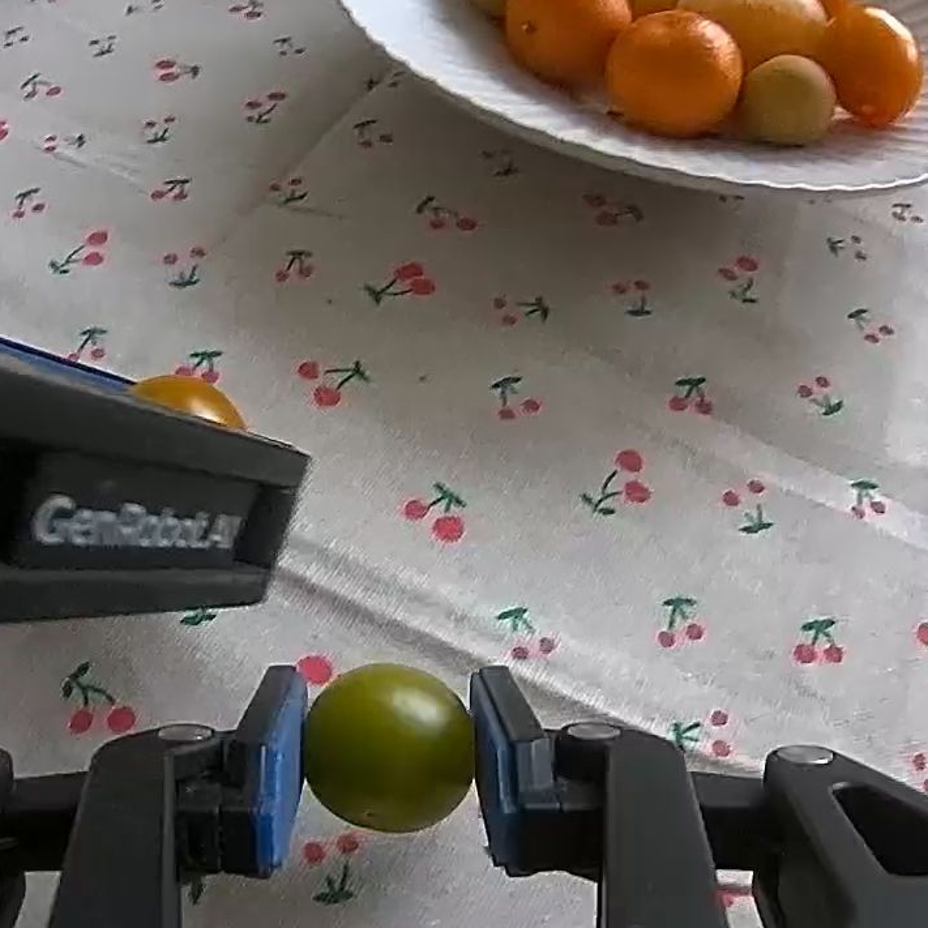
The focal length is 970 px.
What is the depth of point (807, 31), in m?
0.24
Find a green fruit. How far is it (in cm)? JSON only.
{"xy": [390, 738], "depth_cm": 12.6}
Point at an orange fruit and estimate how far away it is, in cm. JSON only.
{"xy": [672, 72], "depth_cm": 23.6}
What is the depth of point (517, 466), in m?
0.21
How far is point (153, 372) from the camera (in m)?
0.23
